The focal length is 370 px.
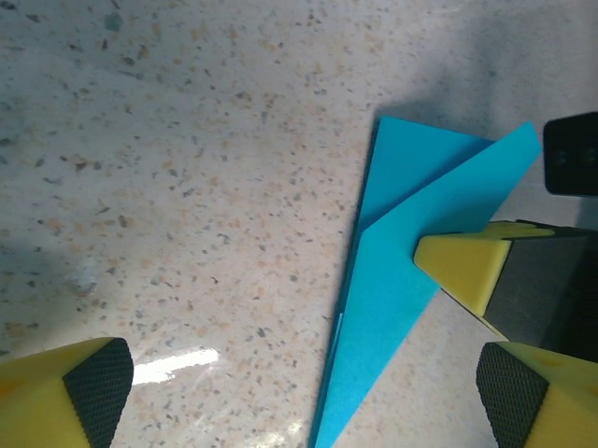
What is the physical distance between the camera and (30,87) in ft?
0.29

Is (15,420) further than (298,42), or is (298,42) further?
(298,42)

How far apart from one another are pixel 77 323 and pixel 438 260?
5.77 inches

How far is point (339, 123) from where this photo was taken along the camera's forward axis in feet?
0.53

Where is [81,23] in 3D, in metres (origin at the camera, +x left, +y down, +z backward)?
(0.056, -0.051, -0.092)

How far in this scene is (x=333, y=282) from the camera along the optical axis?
17.7 centimetres

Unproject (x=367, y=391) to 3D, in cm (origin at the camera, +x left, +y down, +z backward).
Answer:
(-3.8, 9.3, -19.9)

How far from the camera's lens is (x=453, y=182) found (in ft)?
0.58

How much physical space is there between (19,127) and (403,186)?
152 mm

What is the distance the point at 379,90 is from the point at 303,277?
0.321ft

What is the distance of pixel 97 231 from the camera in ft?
0.34

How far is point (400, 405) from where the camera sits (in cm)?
24.8

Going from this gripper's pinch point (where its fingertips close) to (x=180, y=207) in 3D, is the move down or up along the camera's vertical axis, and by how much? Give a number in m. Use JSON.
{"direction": "up", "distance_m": 0.039}

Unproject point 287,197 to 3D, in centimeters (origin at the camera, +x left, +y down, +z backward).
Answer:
(0.5, -1.1, -14.8)

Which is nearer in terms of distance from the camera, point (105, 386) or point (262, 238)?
point (105, 386)

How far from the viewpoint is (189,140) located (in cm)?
11.7

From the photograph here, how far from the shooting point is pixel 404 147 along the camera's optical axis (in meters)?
0.18

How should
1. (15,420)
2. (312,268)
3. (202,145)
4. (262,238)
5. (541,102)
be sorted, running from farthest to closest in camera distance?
(541,102) > (312,268) > (262,238) > (202,145) > (15,420)

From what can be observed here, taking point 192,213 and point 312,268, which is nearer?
point 192,213

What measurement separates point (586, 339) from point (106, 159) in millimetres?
204

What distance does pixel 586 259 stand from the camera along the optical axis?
16.2 cm

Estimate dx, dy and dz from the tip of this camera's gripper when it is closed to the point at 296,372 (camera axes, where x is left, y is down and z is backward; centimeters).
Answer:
(0.2, 3.6, -7.7)

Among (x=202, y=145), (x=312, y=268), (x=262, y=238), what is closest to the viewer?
(x=202, y=145)

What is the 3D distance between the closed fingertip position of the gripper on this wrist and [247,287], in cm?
5.4

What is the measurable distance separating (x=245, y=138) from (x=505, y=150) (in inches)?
5.04

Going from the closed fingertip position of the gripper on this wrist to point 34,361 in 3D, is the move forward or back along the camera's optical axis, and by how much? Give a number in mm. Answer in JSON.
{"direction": "back", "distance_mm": 17}

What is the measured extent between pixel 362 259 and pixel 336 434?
0.321ft
